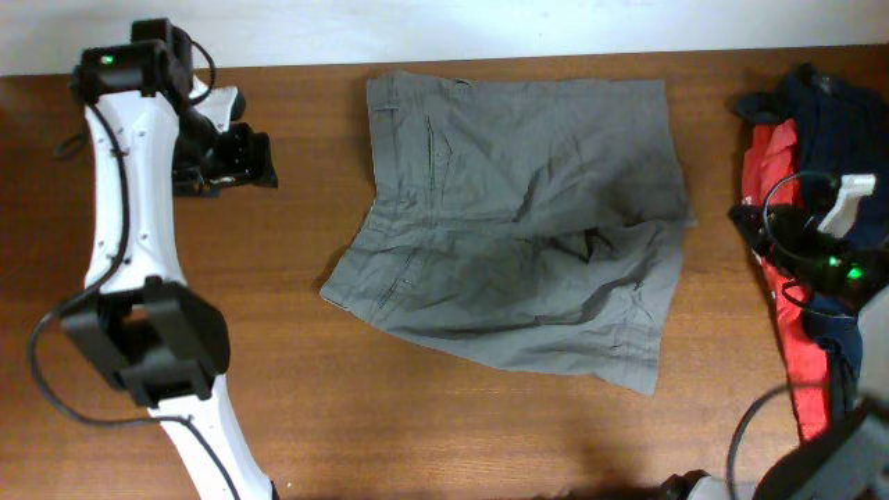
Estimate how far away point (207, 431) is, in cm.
59.3
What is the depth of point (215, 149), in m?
0.700
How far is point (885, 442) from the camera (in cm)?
42.2
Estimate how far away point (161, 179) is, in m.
0.548
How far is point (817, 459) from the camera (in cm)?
44.4
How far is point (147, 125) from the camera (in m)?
0.545
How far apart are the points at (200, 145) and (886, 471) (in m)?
0.678
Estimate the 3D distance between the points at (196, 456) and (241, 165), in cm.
31.4
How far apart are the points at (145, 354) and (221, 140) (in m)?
0.272
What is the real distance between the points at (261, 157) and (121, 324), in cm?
26.3
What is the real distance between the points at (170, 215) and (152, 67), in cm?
13.3
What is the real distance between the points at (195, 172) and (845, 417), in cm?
65.8
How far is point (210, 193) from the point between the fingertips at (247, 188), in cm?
4.7
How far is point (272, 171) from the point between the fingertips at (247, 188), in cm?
5.0
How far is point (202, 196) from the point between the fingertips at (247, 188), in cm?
6.1
